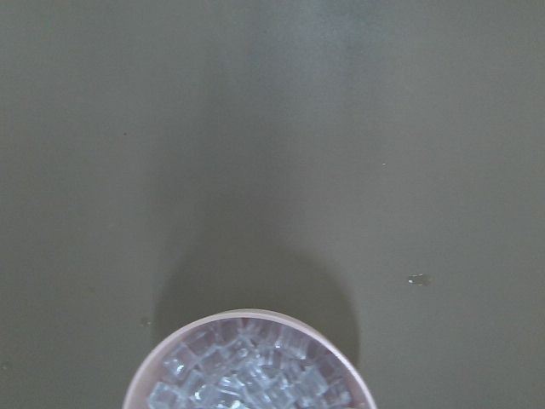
**Tell me how far into the scene point column 370, row 259 sits, measured from the camera. Give it in mm. No need to be exact.**
387

**Tell me how far into the scene point column 130, row 164 sits, measured from the camera. Give it in mm. No need to be exact.**
404

**Tell me how far into the scene point column 235, row 43 sits, measured from the camera. Give it in mm. No need to be exact.**
395

**Tell me how far into the scene point column 475, row 43 sits, measured from the camera. Give it in mm. No need to be exact.**
378

**Tell me how far into the scene point column 117, row 18 sits, measured from the camera. Give it in mm. No need to be exact.**
404

